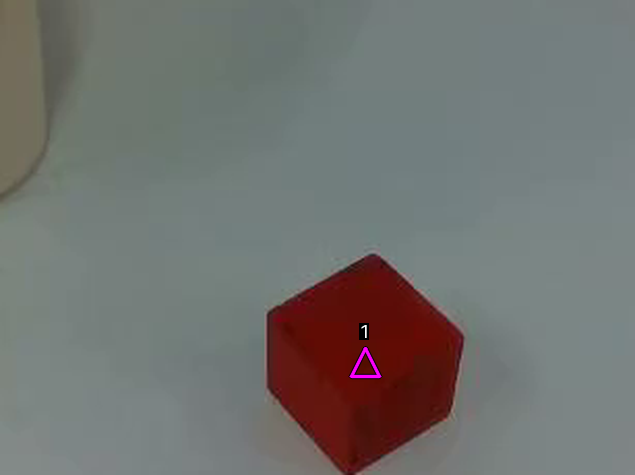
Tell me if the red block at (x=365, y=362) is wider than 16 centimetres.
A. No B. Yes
A.
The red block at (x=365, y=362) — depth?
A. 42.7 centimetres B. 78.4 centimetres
A.
